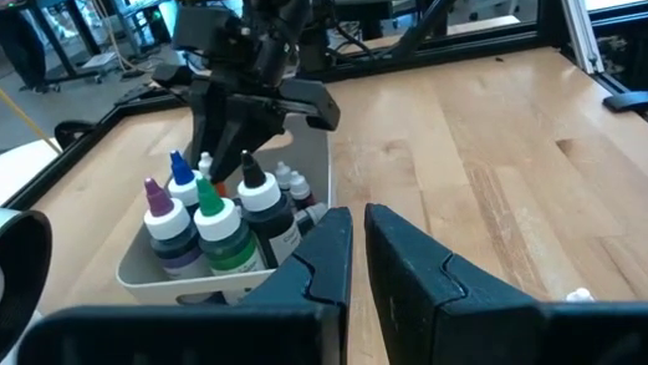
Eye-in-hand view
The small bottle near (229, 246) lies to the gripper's left.
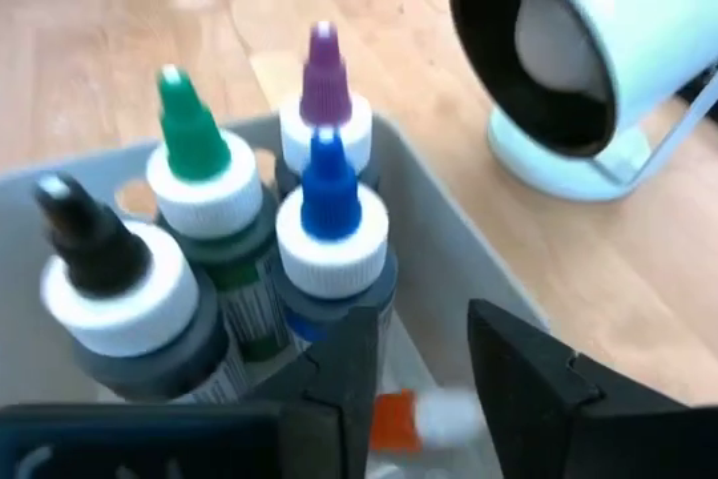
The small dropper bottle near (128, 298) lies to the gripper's left.
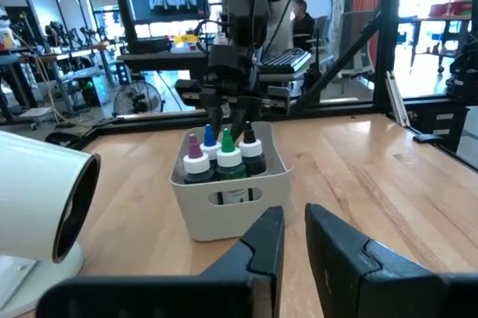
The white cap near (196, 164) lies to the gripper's left.
